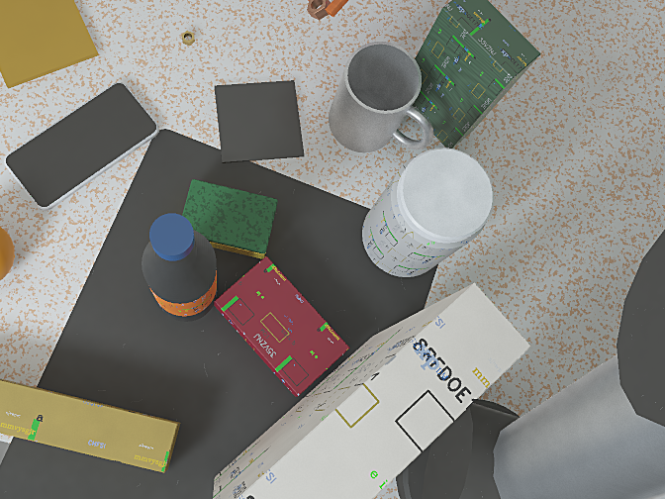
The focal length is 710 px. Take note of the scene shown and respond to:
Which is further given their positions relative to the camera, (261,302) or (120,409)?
(261,302)

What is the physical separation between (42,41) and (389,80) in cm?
36.8

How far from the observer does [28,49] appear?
0.727 meters

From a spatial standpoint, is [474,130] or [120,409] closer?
[120,409]

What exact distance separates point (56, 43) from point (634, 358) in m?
0.638

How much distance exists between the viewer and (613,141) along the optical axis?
0.815 m

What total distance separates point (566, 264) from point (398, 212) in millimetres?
257

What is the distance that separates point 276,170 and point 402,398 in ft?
1.269

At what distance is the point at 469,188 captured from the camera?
0.606 meters

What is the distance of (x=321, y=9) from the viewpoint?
65.3 centimetres

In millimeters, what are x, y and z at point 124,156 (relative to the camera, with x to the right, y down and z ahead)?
(-214, -95, 718)

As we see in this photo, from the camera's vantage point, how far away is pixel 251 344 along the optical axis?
0.672 metres

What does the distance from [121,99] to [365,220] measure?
11.18 inches

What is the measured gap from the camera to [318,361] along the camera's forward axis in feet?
2.211

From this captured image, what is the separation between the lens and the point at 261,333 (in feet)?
2.204

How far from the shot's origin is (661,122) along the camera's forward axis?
830 millimetres

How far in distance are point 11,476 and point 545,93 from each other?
0.685 meters

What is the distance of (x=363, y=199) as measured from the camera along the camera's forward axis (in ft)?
2.470

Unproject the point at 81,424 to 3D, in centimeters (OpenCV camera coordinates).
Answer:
(-22.2, 15.5, 61.6)

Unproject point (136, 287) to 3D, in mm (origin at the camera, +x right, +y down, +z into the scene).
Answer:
(-195, 38, 694)
